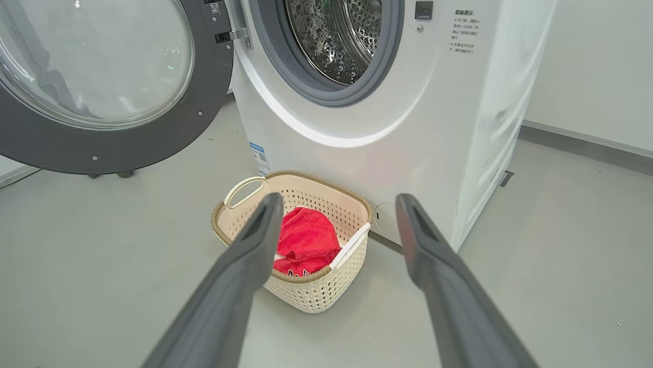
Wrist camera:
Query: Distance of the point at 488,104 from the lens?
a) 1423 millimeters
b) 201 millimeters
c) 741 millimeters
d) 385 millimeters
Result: d)
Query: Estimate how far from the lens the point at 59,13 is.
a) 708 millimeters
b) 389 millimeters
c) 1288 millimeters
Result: b)
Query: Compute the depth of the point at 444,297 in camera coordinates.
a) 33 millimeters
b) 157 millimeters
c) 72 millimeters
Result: c)
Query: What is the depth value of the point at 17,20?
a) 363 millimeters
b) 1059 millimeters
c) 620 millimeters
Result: a)
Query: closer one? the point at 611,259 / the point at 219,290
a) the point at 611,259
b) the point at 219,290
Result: b)
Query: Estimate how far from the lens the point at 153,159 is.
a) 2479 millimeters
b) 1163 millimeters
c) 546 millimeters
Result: c)
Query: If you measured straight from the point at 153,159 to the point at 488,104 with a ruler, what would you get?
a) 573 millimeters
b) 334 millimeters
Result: a)
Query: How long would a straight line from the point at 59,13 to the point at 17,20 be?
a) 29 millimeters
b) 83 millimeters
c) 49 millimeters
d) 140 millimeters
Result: c)
